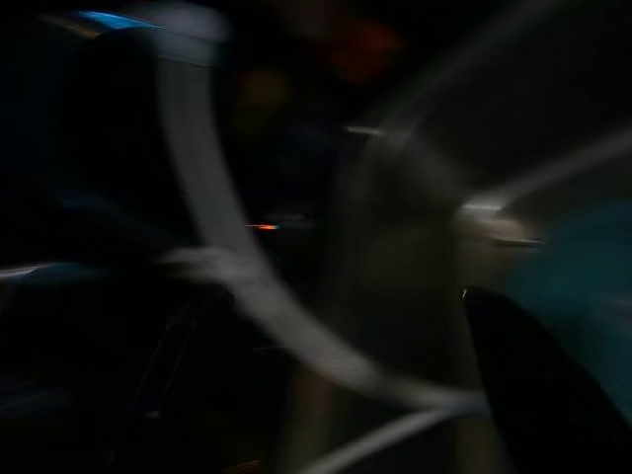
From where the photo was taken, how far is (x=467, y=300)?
0.106 meters

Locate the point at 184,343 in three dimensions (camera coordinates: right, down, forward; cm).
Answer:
(-2.5, 2.1, 7.7)

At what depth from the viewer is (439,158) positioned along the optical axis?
0.488 metres

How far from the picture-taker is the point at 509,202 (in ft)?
1.663

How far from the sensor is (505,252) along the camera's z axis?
19.48 inches

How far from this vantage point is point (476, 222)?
515 mm

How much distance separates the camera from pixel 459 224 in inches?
19.86

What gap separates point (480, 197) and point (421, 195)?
0.295 feet

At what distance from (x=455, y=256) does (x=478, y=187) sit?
0.099m

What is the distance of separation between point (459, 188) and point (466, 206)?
2.7 centimetres

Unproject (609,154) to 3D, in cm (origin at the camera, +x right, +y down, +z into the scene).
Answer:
(32.0, -8.8, 43.4)

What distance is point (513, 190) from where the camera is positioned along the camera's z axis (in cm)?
50.4

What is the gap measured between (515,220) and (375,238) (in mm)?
201

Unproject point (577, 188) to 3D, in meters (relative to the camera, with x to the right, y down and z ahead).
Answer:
(0.298, -0.054, 0.455)

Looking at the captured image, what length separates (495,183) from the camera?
51.0cm

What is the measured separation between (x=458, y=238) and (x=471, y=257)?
0.028 metres

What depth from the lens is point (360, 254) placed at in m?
0.415
